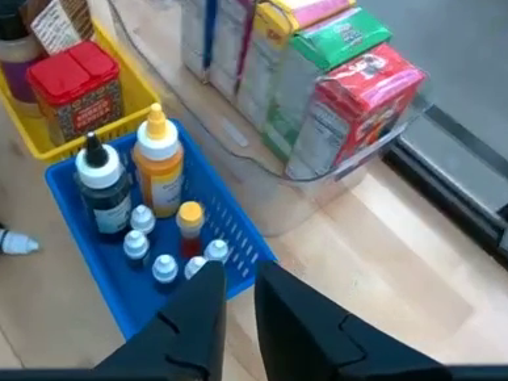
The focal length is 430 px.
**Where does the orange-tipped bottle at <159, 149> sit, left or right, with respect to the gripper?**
Left

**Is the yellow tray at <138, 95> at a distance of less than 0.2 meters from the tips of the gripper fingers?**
No

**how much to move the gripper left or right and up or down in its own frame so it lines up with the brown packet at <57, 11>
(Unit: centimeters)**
Left: 13.3 centimeters, up: 8.7 centimeters

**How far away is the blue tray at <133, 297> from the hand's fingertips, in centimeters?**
23.7 centimeters

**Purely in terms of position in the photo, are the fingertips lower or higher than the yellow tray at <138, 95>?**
Lower

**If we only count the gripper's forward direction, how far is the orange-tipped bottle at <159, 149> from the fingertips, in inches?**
7.3 inches

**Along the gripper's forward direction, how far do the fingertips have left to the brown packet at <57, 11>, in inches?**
11.1 inches

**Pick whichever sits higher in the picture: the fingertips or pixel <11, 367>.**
The fingertips

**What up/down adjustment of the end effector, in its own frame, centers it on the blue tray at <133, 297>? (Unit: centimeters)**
Down: 12.3 centimeters

